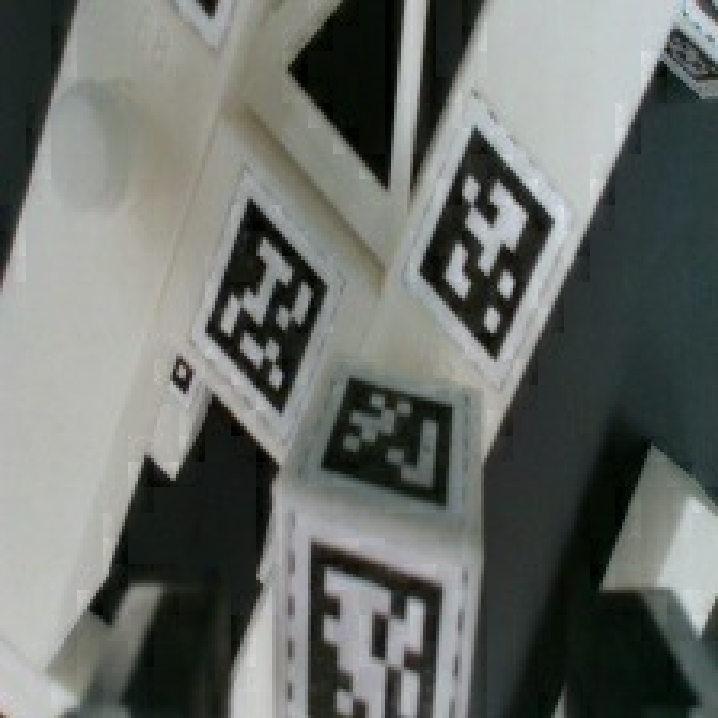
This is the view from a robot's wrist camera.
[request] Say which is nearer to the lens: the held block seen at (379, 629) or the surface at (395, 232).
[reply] held block seen at (379, 629)
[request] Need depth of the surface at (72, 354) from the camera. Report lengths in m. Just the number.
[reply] 0.115
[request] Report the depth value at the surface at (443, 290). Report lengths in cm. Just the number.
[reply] 10.9
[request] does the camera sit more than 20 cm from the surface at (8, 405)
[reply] no
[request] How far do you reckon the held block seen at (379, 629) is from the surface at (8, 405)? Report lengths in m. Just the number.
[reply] 0.095
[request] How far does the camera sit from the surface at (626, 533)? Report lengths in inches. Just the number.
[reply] 8.2
